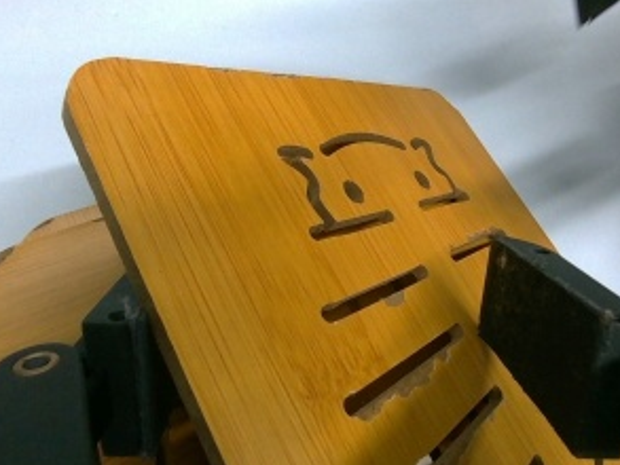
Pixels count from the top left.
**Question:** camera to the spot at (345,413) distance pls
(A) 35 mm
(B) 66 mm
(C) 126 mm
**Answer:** (B)

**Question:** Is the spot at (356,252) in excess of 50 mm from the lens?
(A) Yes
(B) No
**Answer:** (A)

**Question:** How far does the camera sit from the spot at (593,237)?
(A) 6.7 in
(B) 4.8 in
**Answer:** (A)

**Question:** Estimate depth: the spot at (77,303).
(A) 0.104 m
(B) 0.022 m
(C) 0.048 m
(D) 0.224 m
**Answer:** (A)

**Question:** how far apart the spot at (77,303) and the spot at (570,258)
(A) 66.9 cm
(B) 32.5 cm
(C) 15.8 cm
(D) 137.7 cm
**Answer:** (C)

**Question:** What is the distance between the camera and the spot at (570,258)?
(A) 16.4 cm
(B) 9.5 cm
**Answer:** (A)

